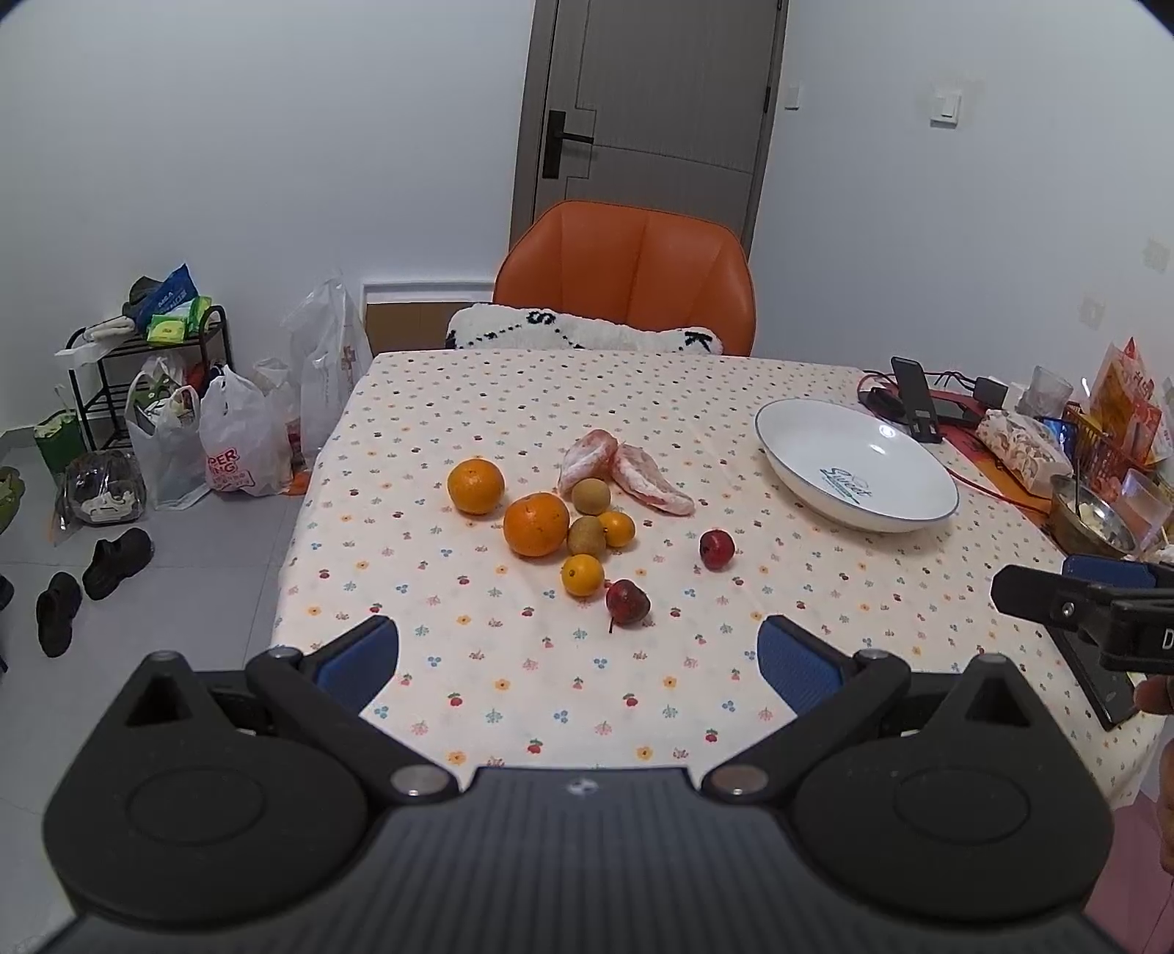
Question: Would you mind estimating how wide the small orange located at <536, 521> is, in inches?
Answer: 1.6 inches

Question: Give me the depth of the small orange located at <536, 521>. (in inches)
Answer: 13.3 inches

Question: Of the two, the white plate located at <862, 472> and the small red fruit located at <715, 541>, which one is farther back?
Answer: the white plate

